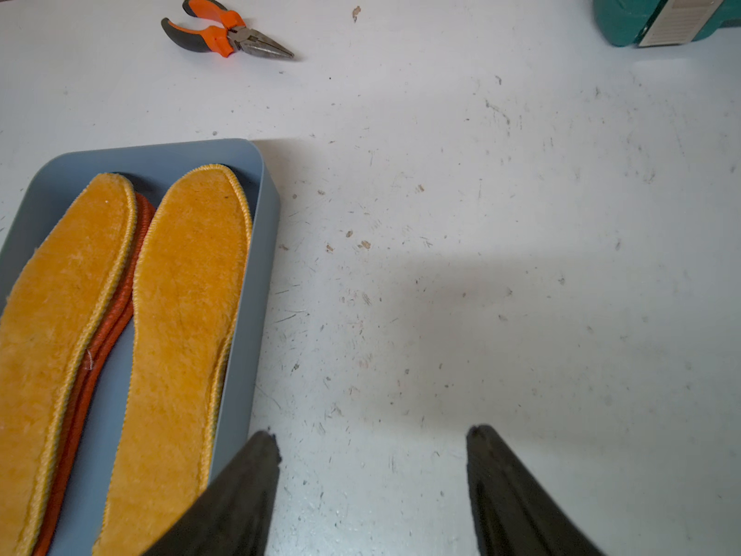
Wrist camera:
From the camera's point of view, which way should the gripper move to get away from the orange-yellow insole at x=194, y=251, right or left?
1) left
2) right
2
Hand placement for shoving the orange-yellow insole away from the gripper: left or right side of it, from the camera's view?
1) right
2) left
1
